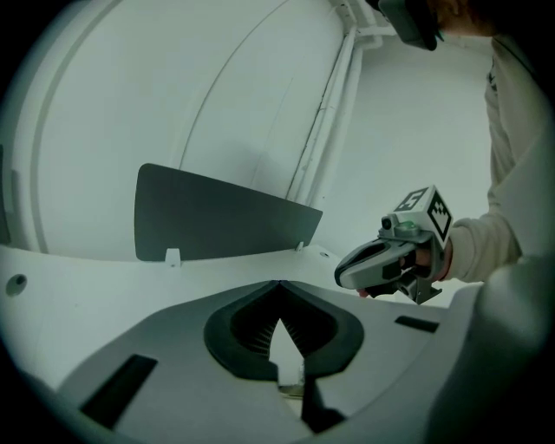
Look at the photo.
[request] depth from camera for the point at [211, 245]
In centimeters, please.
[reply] 37.2 centimeters
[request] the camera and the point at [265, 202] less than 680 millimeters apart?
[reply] yes
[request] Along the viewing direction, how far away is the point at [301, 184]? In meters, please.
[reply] 0.641 meters
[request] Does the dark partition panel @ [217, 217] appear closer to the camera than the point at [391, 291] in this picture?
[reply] no
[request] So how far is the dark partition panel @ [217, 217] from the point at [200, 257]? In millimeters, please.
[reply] 142 millimeters
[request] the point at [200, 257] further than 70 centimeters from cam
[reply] no
